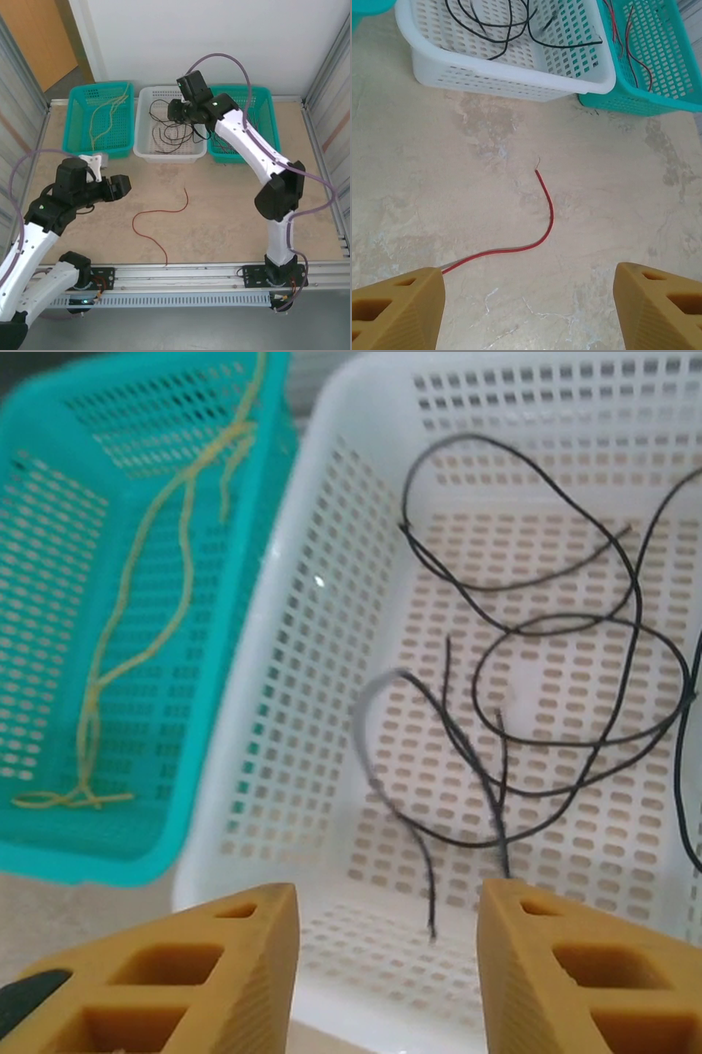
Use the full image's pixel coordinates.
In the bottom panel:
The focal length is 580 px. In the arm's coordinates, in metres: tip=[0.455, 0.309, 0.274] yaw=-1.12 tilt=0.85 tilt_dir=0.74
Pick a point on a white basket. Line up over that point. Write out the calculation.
White basket: at (259, 792)
Going straight down, the gripper lands at: (536, 903)
Error right in the image ~ -0.132 m
Error up in the image ~ 0.055 m
Image right, in the arm's axes = (cos(yaw), sin(yaw)) = (cos(-1.12), sin(-1.12)) = (0.436, -0.900)
Image up, in the arm's axes = (-sin(yaw), cos(yaw)) = (0.900, 0.436)
Move = error right * image right + error up * image up = -0.132 * (0.436, -0.900) + 0.055 * (0.900, 0.436) = (-0.008, 0.143) m
Target = tip + move = (0.455, 0.309) + (-0.008, 0.143) = (0.447, 0.452) m
Distance to move = sqrt((-0.008)**2 + 0.143**2) = 0.143 m
Lined up before moving (within 0.02 m)? 0.143 >= 0.02, so no
